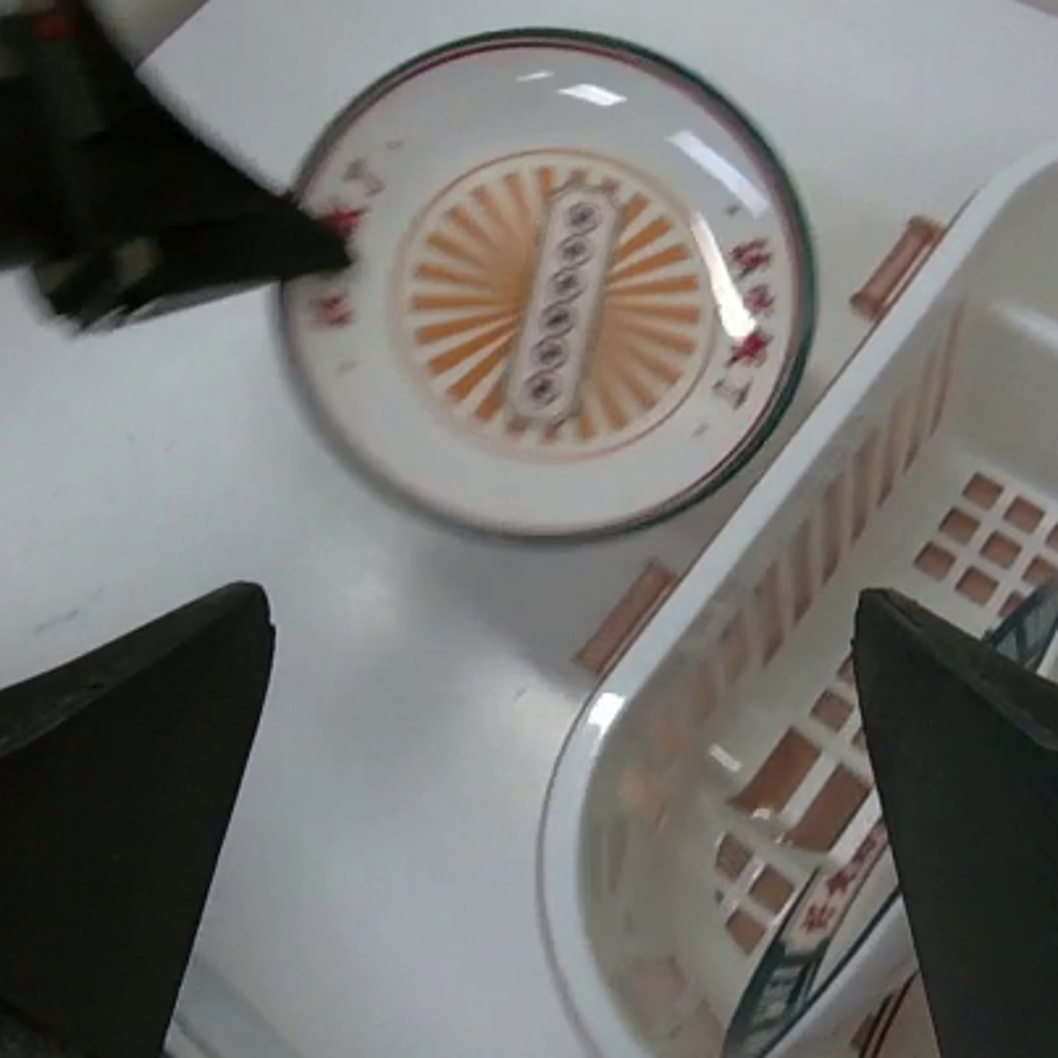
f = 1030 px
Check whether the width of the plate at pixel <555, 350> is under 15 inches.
yep

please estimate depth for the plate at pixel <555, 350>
roughly 39.8 centimeters

